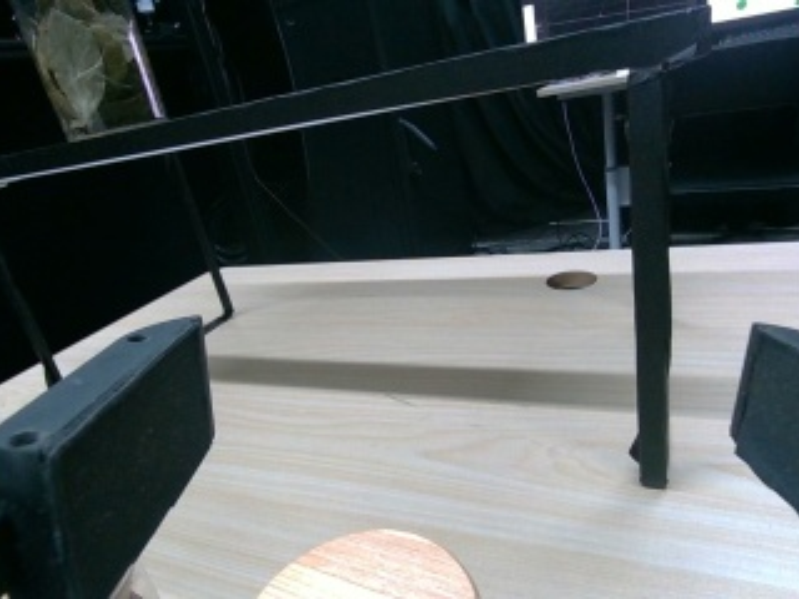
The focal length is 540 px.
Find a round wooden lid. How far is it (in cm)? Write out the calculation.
Position in the image: (373, 567)
Opposite edges: (288, 564), (460, 564)
Span in pixels = 460 - 288 = 172 px
Actual span ≈ 5.3 cm
Depth = focal length * actual span / span in pixels = 540 * 5.3 / 172 = 16.6 cm
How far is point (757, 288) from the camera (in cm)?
45.5
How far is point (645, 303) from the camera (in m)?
0.233
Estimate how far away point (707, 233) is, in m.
2.135
